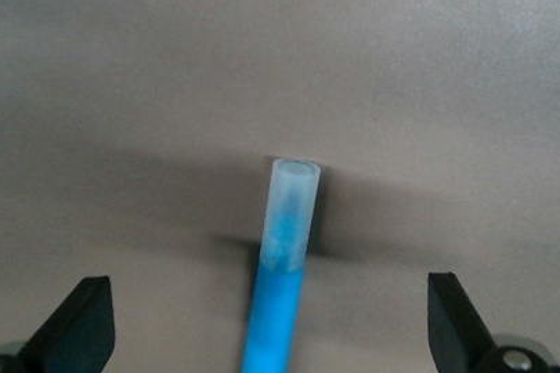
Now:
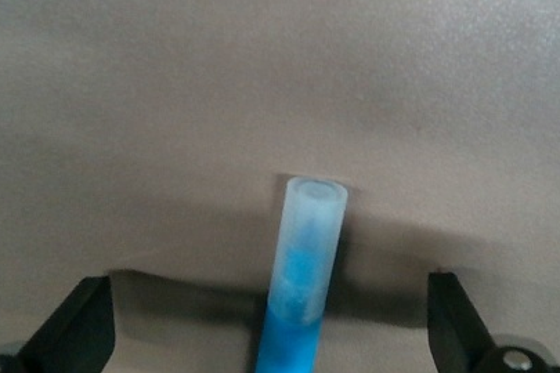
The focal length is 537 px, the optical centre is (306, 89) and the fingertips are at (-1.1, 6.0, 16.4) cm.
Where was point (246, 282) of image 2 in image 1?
[238, 230]
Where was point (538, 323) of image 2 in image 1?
[477, 276]
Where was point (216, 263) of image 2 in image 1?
[210, 215]
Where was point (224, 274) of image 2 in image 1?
[218, 224]
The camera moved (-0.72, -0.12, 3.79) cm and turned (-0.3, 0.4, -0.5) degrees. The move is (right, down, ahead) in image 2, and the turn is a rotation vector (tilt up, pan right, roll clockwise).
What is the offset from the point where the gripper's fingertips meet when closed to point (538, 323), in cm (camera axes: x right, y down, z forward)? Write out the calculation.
In image 1: (477, 276)
Lens distortion: small
Without the rotation = (477, 276) rotated by (0.3, -0.4, 0.5) degrees = (471, 274)
Disparity in x = 471 − 538 = -67 px
Pixels from centre = 471 − 306 = 165 px
Depth = (focal length × move right − pixels from centre × move ahead) ÷ disparity = (537 × (-0.72) − 165 × 3.79) ÷ (-67) = (-386.64 − 625.35) ÷ (-67) = -1011.99 ÷ (-67) = 15.1 cm
Right of the camera = (x − centre x) × depth ÷ focal length = (538 − 306) × 15.1 ÷ 537 = 6.5 cm
Down from the camera = (y − centre y) × depth ÷ focal length = (323 − 89) × 15.1 ÷ 537 = 6.6 cm
Offset = (right, down, depth) − fingertips = (6.5, 6.6, 15.1) − (-1.1, 6.0, 16.4) = (7.6, 0.6, -1.3) cm
Between the fingers? no
